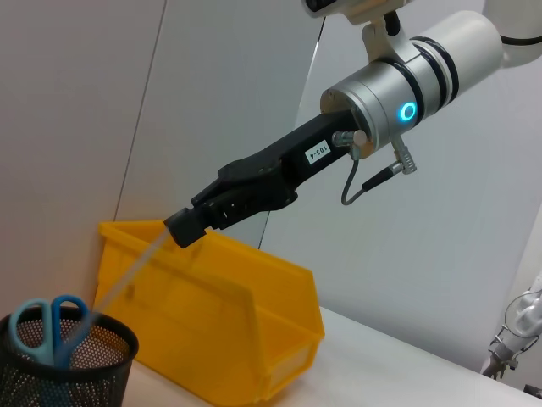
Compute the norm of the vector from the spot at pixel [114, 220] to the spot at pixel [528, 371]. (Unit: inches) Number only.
95

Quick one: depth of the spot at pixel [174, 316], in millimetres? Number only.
482

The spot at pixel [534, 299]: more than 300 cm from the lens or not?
nope

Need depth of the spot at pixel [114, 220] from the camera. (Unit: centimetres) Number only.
54

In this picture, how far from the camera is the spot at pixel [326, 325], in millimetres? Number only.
764

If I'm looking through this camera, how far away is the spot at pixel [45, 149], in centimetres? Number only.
43

